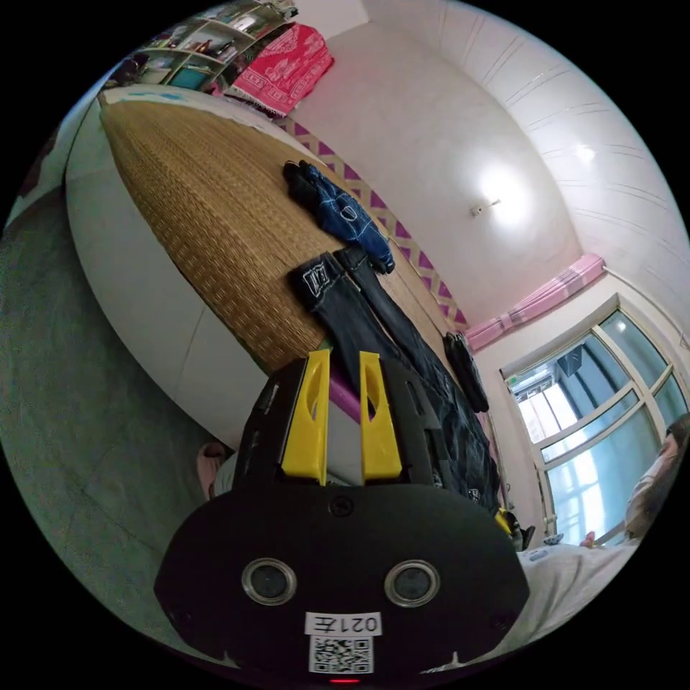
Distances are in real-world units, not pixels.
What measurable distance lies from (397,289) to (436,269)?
6.303 feet

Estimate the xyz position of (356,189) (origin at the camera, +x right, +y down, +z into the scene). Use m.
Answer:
(0.095, -1.875, 1.929)

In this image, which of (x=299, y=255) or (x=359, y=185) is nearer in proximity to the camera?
(x=299, y=255)

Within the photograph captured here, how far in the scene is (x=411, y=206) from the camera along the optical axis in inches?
76.45

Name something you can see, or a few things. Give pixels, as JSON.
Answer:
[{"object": "woven straw-coloured mat", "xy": [208, 215]}, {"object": "red patterned cloth", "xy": [287, 65]}]

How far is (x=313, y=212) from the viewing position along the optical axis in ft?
1.471

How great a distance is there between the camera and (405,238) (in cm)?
217.9

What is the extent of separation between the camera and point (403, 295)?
0.839 m

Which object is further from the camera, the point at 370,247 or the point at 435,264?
the point at 435,264

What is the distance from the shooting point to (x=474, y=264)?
2.129 m

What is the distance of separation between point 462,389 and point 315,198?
1072 millimetres

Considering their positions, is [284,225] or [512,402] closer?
[284,225]

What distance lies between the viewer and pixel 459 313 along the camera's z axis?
2.551 meters

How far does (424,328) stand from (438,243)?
6.177 ft

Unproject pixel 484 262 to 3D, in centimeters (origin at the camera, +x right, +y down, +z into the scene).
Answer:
(170.9, -110.2, 206.9)

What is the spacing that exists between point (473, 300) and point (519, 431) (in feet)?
5.755

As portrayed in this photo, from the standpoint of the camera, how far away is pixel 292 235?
318 mm

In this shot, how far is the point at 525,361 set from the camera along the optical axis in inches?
69.29
